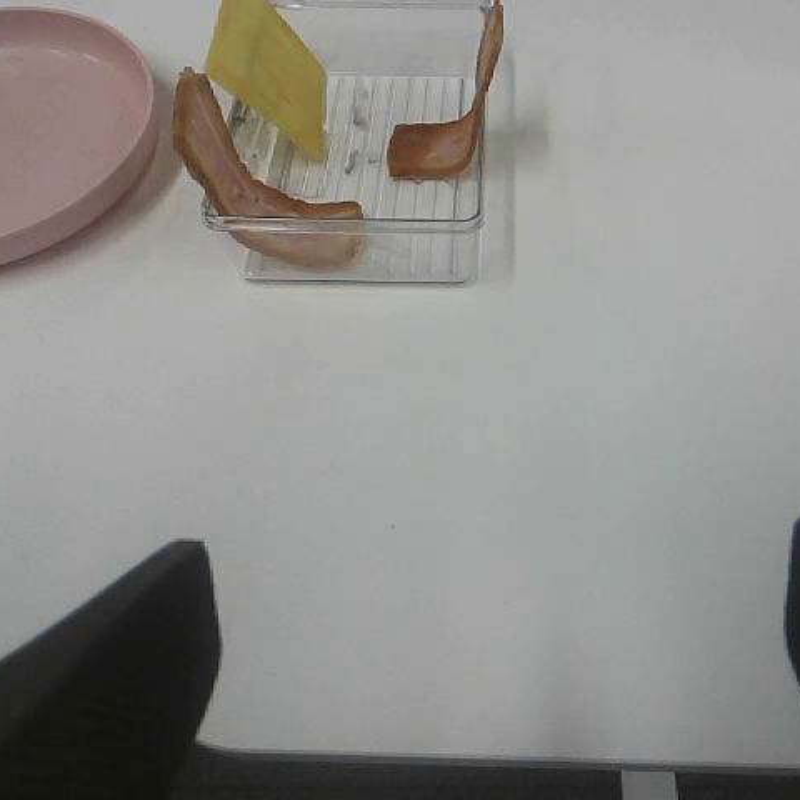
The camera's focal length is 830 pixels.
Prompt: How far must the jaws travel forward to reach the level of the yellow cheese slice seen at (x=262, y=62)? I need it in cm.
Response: 38.4

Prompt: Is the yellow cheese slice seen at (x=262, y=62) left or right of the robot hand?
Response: left

